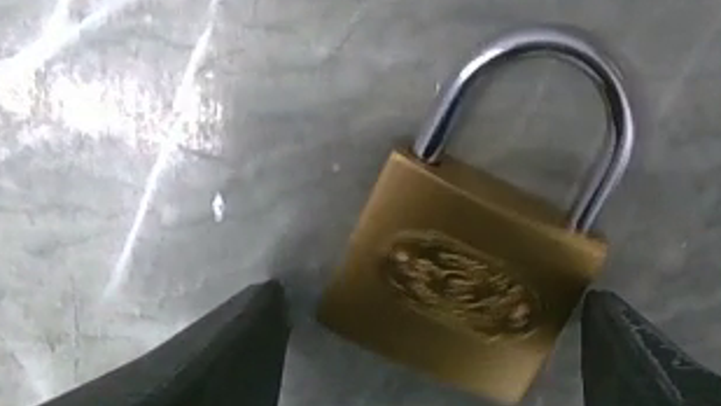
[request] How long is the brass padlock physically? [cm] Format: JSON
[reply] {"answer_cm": 6.1}
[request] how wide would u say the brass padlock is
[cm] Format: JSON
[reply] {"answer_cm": 3.8}
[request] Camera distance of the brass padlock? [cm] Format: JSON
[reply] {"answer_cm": 14.7}
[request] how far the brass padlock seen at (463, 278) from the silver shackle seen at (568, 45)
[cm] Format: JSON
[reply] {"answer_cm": 4.0}
